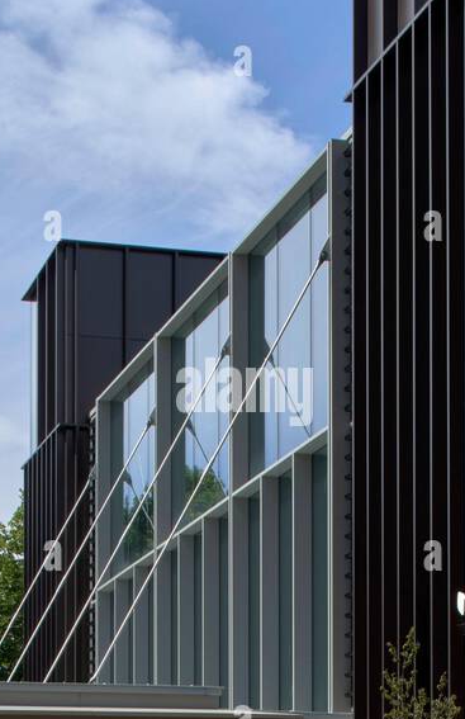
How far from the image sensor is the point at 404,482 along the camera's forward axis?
29644mm

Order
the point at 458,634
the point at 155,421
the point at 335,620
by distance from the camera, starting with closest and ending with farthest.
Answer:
the point at 458,634 < the point at 335,620 < the point at 155,421

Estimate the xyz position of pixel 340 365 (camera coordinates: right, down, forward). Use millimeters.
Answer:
(1663, 99, 33173)

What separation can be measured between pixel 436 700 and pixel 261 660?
31.0 ft

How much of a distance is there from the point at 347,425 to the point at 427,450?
13.8ft

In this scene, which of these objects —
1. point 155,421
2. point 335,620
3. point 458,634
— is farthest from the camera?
point 155,421

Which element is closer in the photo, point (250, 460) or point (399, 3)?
point (399, 3)

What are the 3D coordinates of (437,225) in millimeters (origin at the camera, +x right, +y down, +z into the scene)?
(2756, -1800, 28916)

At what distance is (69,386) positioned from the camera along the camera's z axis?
5470cm

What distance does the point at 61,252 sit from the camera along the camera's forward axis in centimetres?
5523

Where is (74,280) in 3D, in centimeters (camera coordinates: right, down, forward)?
(-404, -200, 5497)

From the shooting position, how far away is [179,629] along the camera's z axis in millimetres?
42162

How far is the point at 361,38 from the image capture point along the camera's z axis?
32947mm

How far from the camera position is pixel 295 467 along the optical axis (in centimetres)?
3480

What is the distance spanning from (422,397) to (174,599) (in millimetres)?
14593

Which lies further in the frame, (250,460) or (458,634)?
(250,460)

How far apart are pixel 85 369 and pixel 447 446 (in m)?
27.1

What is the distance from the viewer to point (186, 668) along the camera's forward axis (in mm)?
41599

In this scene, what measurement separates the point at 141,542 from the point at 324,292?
13.4 meters

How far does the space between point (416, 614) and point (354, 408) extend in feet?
14.5

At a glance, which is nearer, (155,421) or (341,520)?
(341,520)

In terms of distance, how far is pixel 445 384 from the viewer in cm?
2834

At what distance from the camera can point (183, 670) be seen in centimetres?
4182
